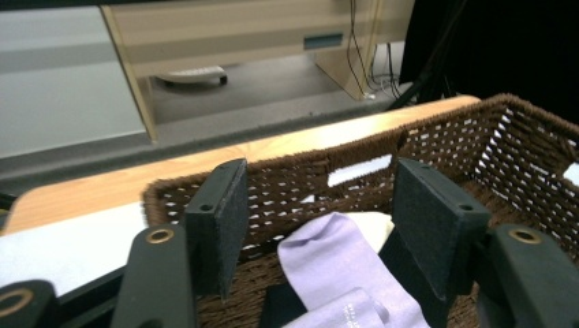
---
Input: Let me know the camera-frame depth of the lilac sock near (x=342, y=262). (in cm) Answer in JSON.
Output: {"value_cm": 26.4}
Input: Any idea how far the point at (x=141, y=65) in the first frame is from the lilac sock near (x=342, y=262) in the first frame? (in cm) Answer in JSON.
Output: {"value_cm": 128.4}
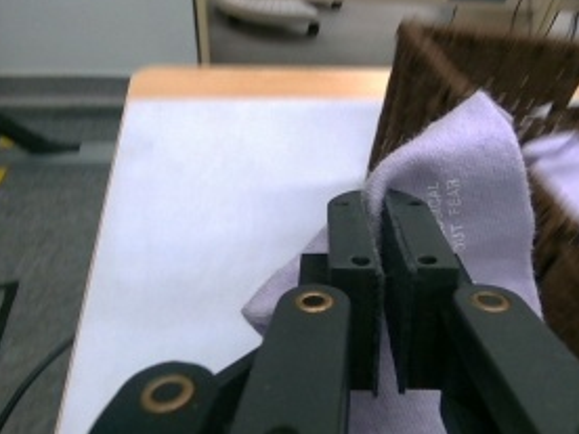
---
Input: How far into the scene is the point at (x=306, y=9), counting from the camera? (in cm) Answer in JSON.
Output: {"value_cm": 187.2}
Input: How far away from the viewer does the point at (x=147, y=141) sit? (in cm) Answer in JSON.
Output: {"value_cm": 36.2}
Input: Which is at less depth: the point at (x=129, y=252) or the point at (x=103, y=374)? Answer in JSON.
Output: {"value": "point at (x=103, y=374)"}
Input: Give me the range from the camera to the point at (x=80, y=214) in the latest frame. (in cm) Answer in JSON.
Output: {"value_cm": 114.3}
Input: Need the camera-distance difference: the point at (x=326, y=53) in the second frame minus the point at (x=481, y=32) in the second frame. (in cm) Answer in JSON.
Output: {"value_cm": 154.0}
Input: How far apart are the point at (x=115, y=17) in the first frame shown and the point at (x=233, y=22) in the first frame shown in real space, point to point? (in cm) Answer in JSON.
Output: {"value_cm": 44.6}
